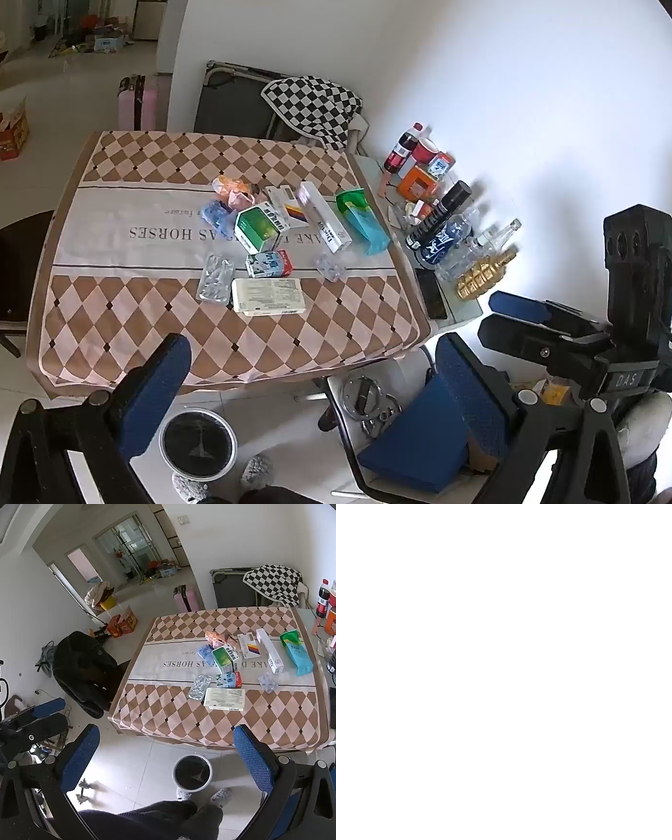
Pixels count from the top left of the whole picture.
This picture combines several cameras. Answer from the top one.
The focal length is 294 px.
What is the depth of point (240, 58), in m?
1.183
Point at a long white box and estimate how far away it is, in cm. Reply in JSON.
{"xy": [323, 217], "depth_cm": 70.9}
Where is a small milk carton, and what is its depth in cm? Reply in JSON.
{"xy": [269, 264], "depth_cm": 57.9}
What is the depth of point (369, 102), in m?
1.333
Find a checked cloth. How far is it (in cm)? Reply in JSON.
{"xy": [128, 321], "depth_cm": 43.7}
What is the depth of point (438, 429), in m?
0.624
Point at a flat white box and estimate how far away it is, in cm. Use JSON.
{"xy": [269, 296], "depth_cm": 55.5}
